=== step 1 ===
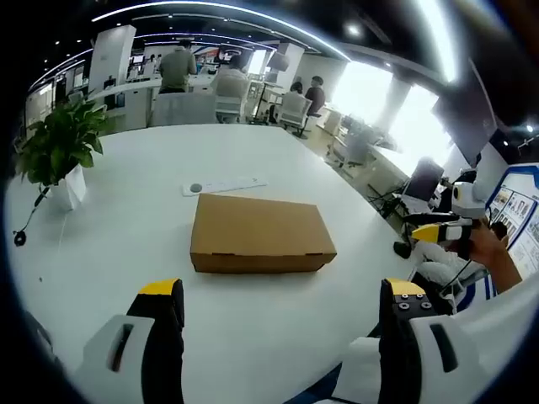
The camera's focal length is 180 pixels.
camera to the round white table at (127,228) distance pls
32.4 centimeters
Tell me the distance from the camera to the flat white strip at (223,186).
54.9 centimeters
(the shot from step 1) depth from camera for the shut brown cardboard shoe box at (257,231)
34.1 centimeters
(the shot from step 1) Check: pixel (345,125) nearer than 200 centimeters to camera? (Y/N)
N
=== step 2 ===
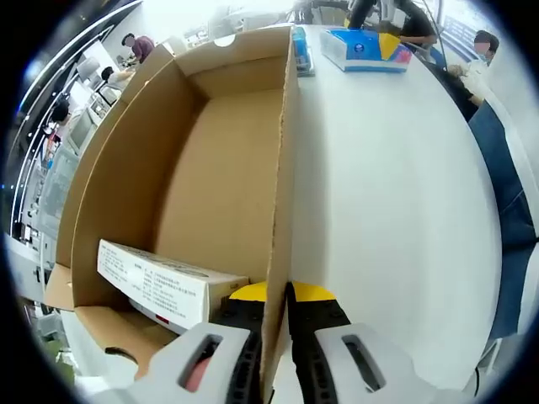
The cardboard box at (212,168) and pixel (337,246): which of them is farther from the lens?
the cardboard box at (212,168)
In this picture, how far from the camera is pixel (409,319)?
9.4 centimeters
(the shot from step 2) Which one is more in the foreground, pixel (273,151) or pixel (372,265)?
pixel (372,265)
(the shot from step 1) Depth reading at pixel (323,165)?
90.2 centimeters
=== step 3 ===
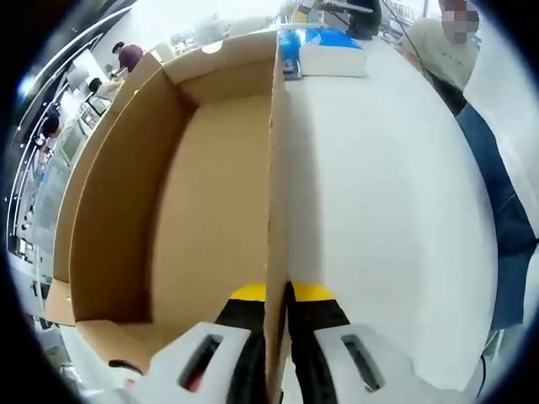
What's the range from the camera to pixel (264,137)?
17.0 centimeters
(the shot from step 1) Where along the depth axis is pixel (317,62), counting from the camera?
441.5 centimeters
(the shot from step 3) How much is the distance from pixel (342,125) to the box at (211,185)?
15.2 centimeters
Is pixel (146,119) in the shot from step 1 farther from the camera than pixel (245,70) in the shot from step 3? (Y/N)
Y
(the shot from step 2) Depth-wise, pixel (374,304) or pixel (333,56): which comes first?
pixel (374,304)
